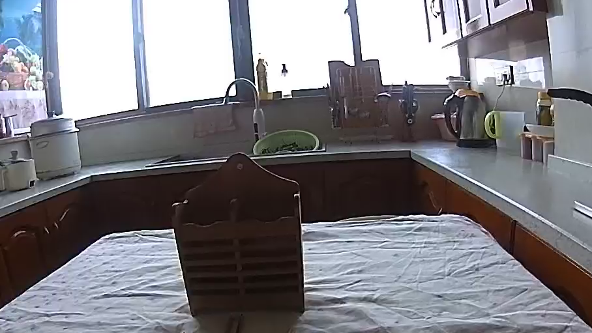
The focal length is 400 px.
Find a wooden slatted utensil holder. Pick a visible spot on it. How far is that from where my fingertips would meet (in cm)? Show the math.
Where the fingertips would meet: pixel (277, 332), depth ≈ 12.9 cm
Wooden slatted utensil holder: pixel (238, 225), depth ≈ 44.0 cm
Ahead = object depth - fingertip depth = 44.0 - 12.9 = 31.1 cm
Right of the fingertips ≈ -4.0 cm
Down from the fingertips ≈ -3.2 cm
Straight-line distance = √(ahead² + right² + down²) = √(31.1² + (-4.0)² + (-3.2)²) = 31.5 cm
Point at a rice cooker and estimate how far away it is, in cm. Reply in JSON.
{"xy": [54, 137], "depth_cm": 170.5}
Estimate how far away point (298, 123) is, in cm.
203.7
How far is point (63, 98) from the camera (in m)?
2.361
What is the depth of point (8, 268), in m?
1.145
